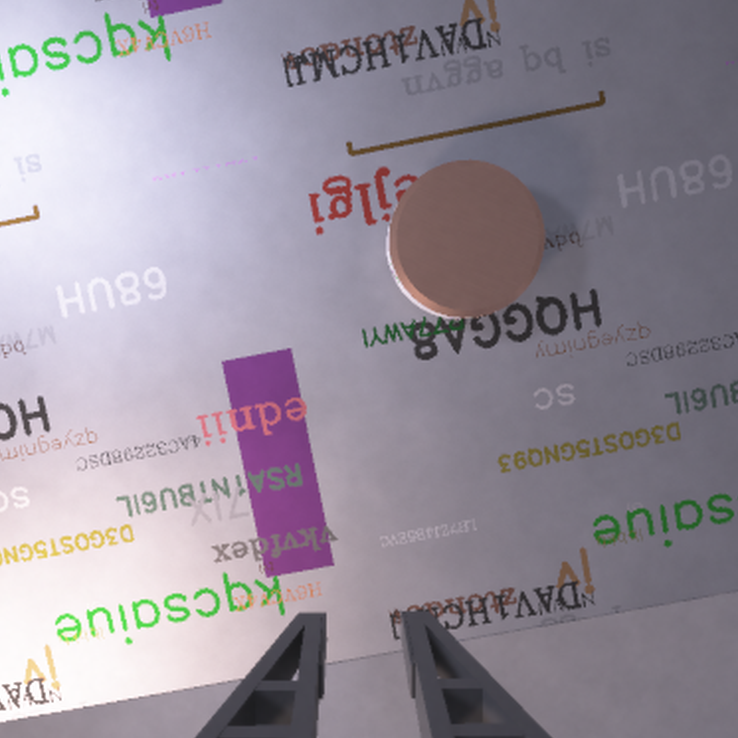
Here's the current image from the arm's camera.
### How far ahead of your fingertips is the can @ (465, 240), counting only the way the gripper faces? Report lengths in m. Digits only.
0.287

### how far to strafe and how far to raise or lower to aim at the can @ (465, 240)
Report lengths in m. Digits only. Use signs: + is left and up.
[-0.061, 0.091]

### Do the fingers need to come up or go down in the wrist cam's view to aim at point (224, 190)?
up

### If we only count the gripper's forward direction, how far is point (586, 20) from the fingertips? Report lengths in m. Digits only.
0.326

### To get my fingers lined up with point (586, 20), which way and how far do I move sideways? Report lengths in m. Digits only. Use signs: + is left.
-0.133

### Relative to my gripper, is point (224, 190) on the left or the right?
left

